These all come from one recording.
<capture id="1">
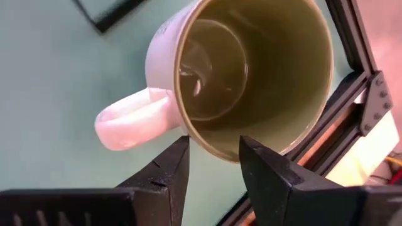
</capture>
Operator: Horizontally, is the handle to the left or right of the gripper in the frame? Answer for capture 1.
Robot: Left.
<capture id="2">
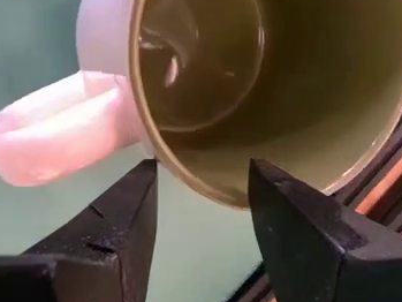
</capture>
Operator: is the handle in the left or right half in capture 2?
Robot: Left.
